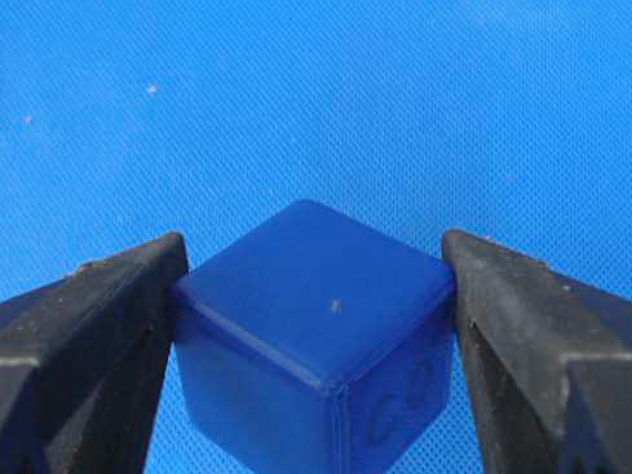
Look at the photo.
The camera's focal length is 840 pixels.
what is distance of the spot at pixel 199,80 to the camera
23.5cm.
Where along the depth axis is the spot at pixel 295,67, counting from the camera?
23.6cm.
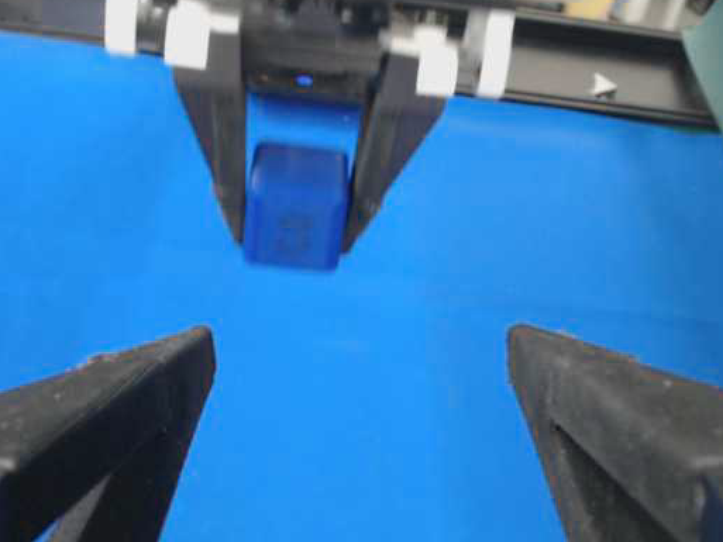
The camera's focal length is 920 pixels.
what is distance of the spot at pixel 512,435 to the camera
49.1cm.
Where along the depth axis is the spot at pixel 126,71, counting from the camera?
72.0cm.
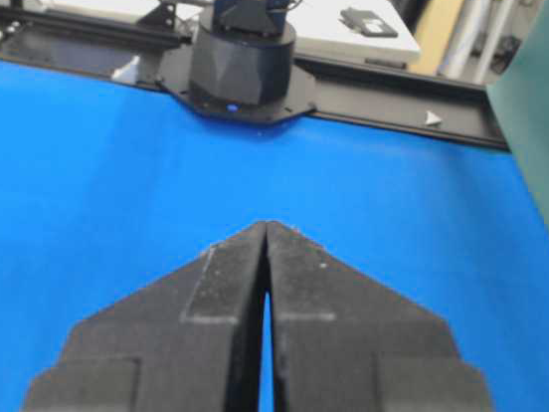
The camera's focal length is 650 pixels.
what is distance of the spot at pixel 325,203 to the camera
66.1cm.
Where along the depth axis is the spot at pixel 479,359, counting from the camera?
8.0cm.
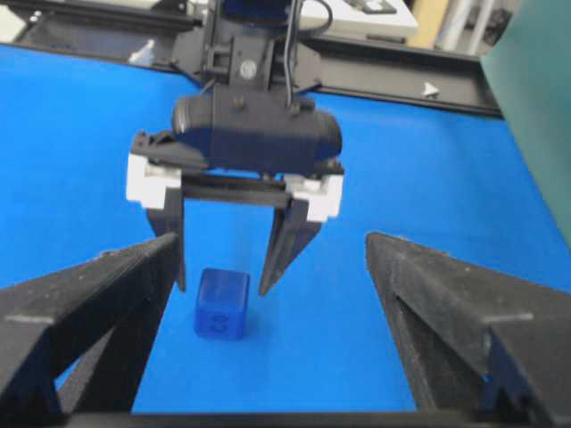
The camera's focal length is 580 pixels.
what is distance of the spot at pixel 554,308 to the camera
9.1cm.
Where along the depth axis is the spot at pixel 168,209, counting from the camera?
32.8cm.
